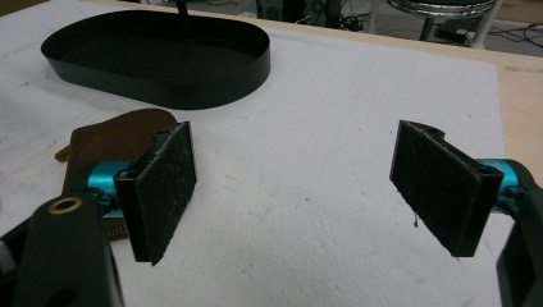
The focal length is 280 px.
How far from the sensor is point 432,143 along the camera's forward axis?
89 millimetres

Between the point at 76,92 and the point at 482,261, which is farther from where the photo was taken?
the point at 76,92

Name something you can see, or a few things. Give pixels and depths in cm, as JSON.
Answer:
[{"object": "bare tray", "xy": [159, 58], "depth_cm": 35.5}, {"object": "pouch", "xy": [115, 137], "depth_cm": 21.0}]

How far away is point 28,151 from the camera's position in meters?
0.243

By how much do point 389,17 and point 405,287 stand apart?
227.5 centimetres

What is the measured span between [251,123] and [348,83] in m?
0.114

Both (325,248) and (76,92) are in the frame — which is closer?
(325,248)

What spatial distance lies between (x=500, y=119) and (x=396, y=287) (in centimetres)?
18.2

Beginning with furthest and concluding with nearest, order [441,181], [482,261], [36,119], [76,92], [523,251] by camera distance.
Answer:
1. [76,92]
2. [36,119]
3. [482,261]
4. [441,181]
5. [523,251]

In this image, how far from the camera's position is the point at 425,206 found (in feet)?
0.305

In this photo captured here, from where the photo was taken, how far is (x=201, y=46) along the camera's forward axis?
37.0 centimetres

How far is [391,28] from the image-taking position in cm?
185.8

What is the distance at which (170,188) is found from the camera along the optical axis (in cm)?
9.1

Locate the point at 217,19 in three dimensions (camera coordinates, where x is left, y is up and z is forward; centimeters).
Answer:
(6.9, 17.4, 35.8)

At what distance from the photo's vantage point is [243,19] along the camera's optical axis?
464 mm

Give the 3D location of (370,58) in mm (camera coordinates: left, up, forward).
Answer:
(-117, 112, 322)

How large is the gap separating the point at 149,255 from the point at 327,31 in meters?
0.418

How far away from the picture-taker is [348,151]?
21.8cm
